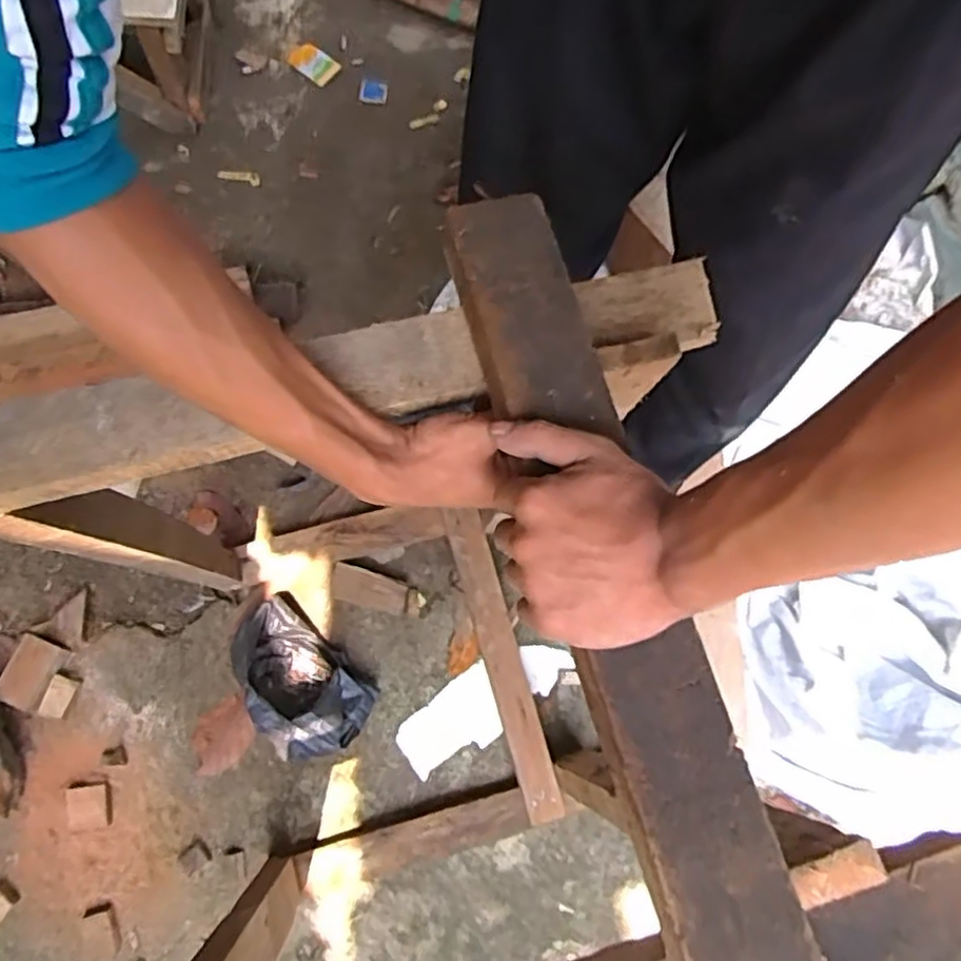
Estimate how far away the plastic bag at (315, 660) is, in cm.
102.1
